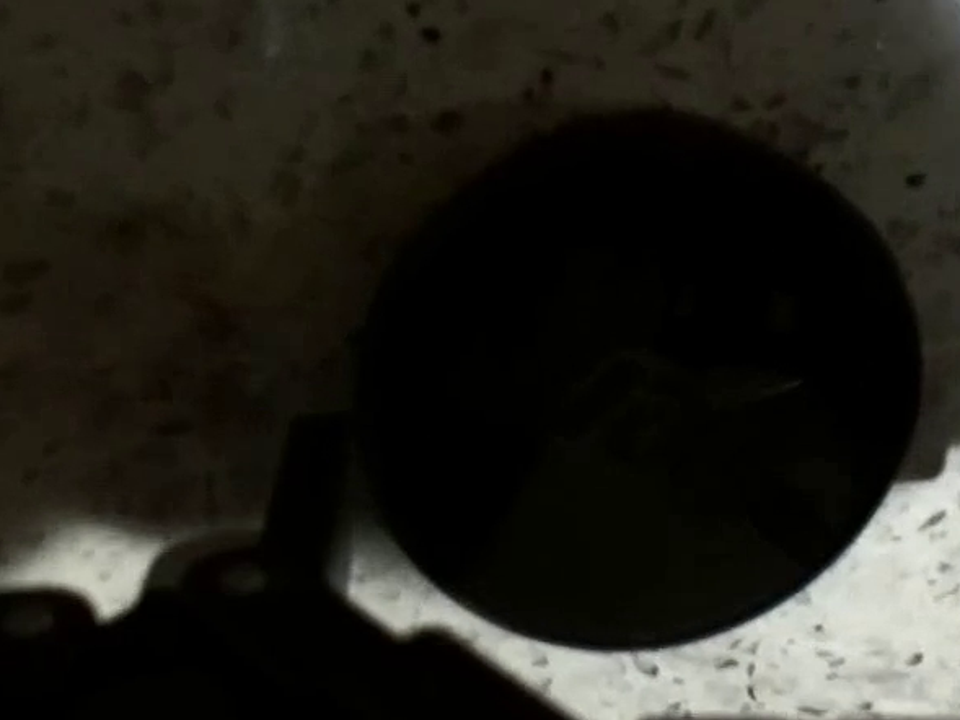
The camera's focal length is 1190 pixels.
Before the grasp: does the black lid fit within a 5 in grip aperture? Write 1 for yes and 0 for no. 1
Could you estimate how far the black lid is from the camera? 6.2 in.
